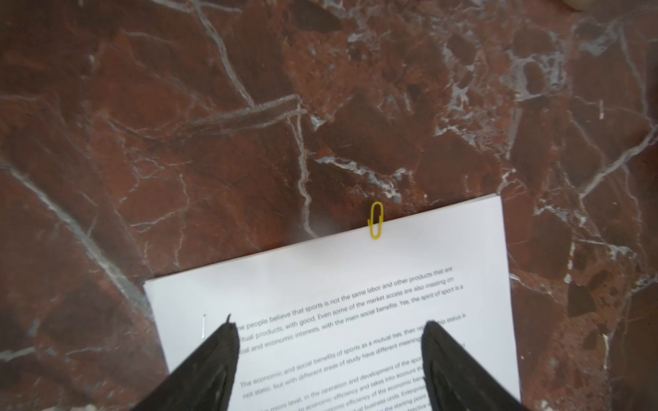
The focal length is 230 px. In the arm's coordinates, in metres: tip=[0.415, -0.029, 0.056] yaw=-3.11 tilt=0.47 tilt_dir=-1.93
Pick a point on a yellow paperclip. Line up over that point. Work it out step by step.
Yellow paperclip: pixel (375, 203)
Where the gripper would land: (315, 293)
Offset right in the image ≈ 0.036 m
Offset up in the image ≈ 0.049 m
Image right, in the arm's axes = (cos(yaw), sin(yaw)) = (cos(-3.11), sin(-3.11)) = (-1.000, -0.032)
Image up, in the arm's axes = (-sin(yaw), cos(yaw)) = (0.032, -1.000)
Move = offset right × image right + offset up × image up = 0.036 × (-1.000, -0.032) + 0.049 × (0.032, -1.000) = (-0.034, -0.050) m
Goal = tip + move = (0.415, -0.029) + (-0.034, -0.050) = (0.381, -0.079) m
Distance to move = √((-0.034)² + (-0.050)²) = 0.060 m
Lined up before the move (within 0.02 m)? 0.060 ≥ 0.02, so no
